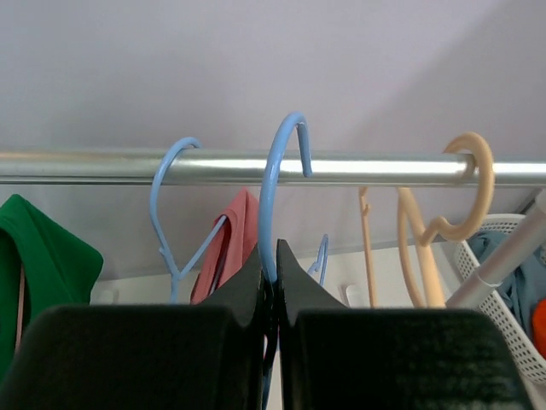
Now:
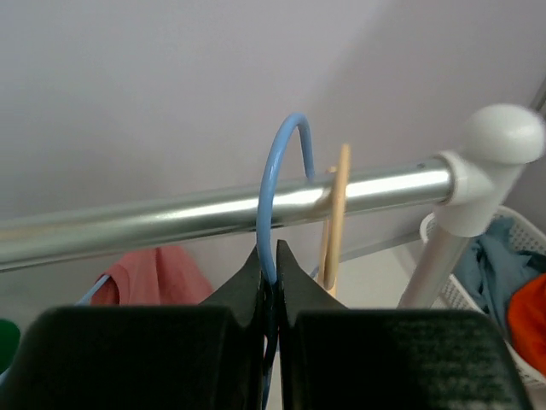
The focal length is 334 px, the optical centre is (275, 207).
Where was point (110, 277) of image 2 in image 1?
[227, 218]
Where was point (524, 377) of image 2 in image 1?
[540, 374]
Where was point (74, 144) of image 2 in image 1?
[190, 105]
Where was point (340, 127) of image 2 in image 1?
[411, 124]
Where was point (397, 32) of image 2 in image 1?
[483, 45]
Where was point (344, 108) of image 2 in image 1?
[418, 108]
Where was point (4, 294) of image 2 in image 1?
[94, 227]
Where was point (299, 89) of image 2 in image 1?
[386, 84]
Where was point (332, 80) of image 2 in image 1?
[415, 81]
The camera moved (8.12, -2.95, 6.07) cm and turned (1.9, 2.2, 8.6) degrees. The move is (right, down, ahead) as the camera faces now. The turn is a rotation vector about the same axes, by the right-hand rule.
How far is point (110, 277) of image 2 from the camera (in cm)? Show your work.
Match in image 1: (227, 218)
Lens distortion: small
Without the rotation = (227, 218) rotated by (-1.9, -2.2, -8.6) degrees = (217, 237)
Shift in x = 217 - 110 = 107 px
Pixels from centre = 217 - 275 = -58 px
Depth = (focal length * move right - pixels from centre * move ahead) / shift = (334 * 8.12 - (-58) * 6.07) / 107 = (2712.08 - (-352.06)) / 107 = 3064.14 / 107 = 28.6 cm
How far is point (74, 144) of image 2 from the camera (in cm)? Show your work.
Match in image 1: (190, 105)
Lens distortion: small
Without the rotation = (190, 105) rotated by (-1.9, -2.2, -8.6) degrees = (163, 131)
Shift in x = 163 - 74 = 89 px
Pixels from centre = 163 - 275 = -112 px
Depth = (focal length * move right - pixels from centre * move ahead) / shift = (334 * 8.12 - (-112) * 6.07) / 89 = (2712.08 - (-679.84)) / 89 = 3391.92 / 89 = 38.1 cm
